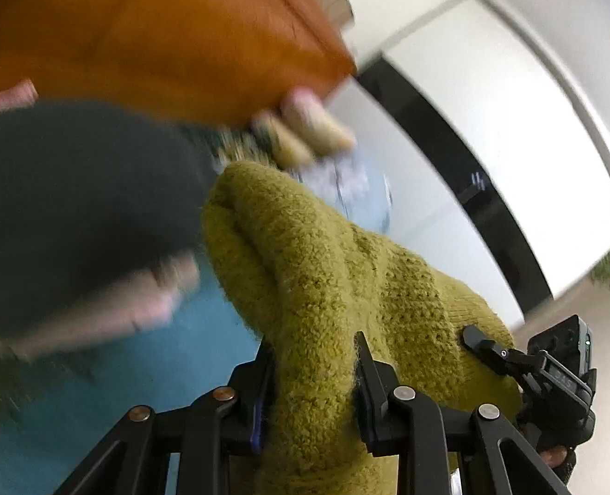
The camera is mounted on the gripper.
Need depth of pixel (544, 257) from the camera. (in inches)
around 57.9 inches

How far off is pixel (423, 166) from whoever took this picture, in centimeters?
around 169.9 centimeters

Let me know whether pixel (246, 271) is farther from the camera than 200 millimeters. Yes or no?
no

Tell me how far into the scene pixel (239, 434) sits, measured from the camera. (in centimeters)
around 6.1 centimeters

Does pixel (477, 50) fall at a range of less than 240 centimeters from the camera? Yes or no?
yes

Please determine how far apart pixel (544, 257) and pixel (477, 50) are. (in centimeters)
around 153.6 centimeters

